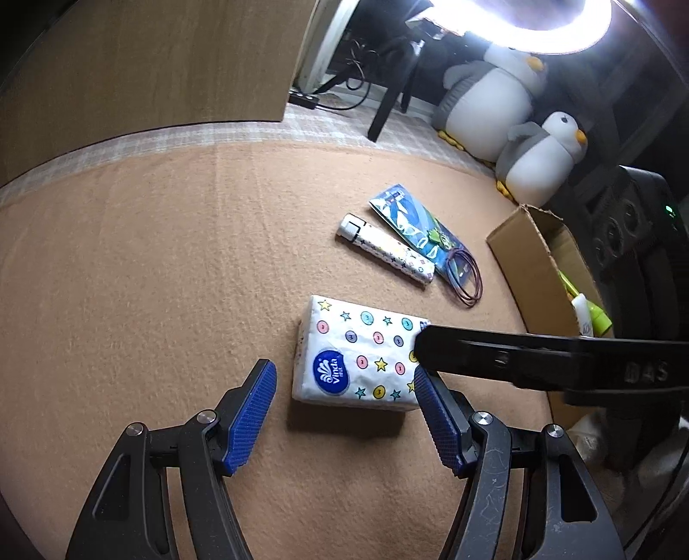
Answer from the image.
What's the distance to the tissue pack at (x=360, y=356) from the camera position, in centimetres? 12.8 centimetres from the camera.
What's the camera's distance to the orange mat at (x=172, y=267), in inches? Approximately 5.5 inches.
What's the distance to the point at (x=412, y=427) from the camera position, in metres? Depth: 0.151 metres.
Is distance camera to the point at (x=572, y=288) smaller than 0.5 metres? Yes
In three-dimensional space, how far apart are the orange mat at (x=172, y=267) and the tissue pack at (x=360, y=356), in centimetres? 12.5 centimetres
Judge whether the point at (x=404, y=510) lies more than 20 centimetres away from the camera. No
